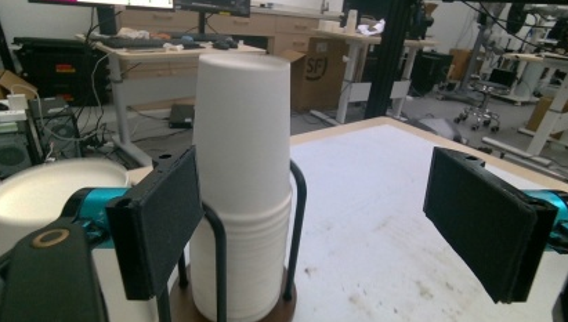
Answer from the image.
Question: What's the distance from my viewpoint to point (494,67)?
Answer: approx. 422.0 cm

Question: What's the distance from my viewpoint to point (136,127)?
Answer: approx. 220.6 cm

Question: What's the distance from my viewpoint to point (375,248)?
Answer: approx. 34.3 cm

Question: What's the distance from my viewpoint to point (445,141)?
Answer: approx. 68.1 cm

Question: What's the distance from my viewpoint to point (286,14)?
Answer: approx. 280.3 cm

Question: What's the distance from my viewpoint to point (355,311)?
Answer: approx. 26.7 cm

